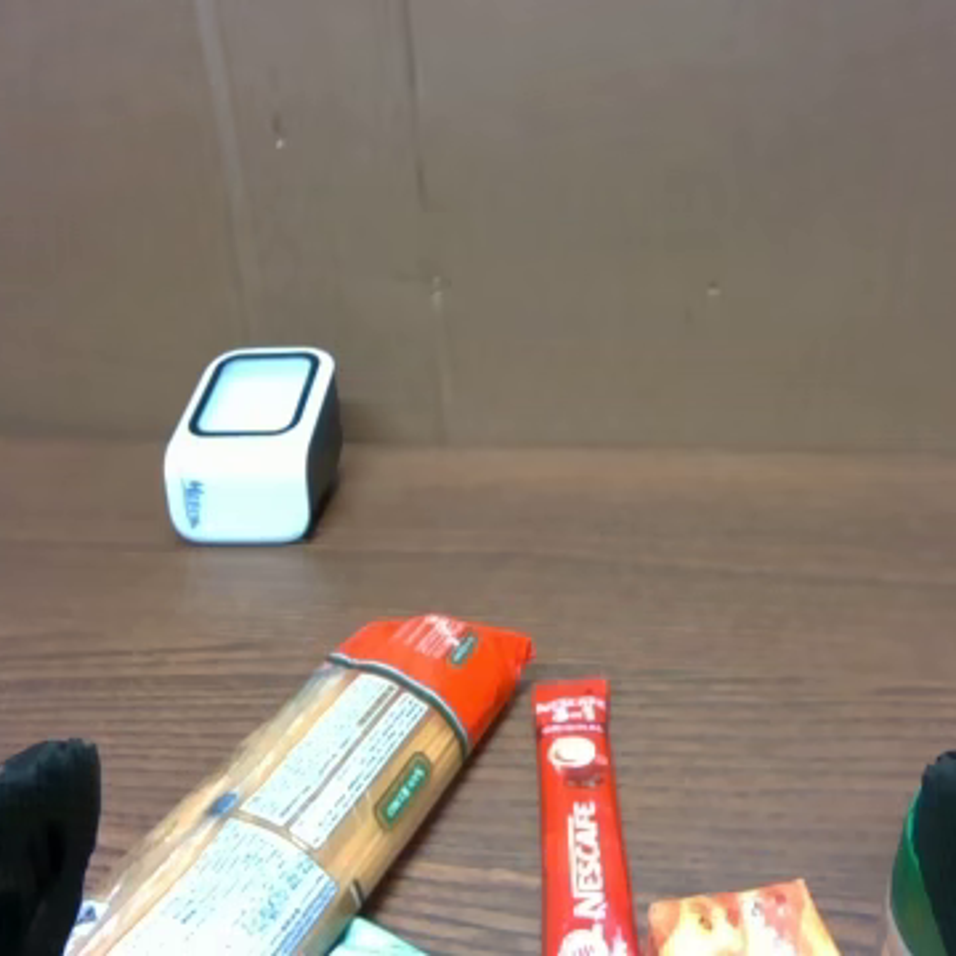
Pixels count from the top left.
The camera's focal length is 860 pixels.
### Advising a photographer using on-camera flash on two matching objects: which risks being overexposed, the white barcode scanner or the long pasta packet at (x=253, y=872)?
the long pasta packet

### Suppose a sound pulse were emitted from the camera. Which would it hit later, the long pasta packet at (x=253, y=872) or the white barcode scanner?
the white barcode scanner

